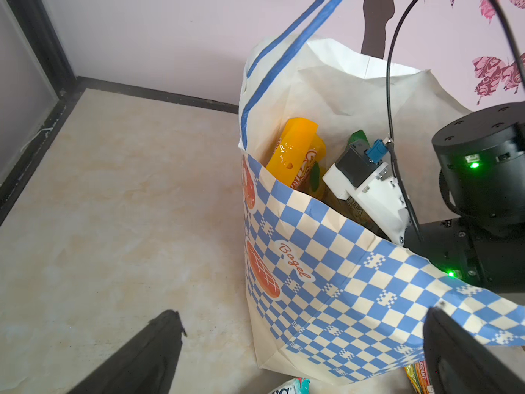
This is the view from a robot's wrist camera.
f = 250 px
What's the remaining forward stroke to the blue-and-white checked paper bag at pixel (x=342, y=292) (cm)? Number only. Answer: 4.6
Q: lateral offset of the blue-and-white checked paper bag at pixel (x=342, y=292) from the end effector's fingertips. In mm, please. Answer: right: 27
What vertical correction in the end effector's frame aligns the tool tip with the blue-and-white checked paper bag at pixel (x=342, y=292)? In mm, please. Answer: down: 36
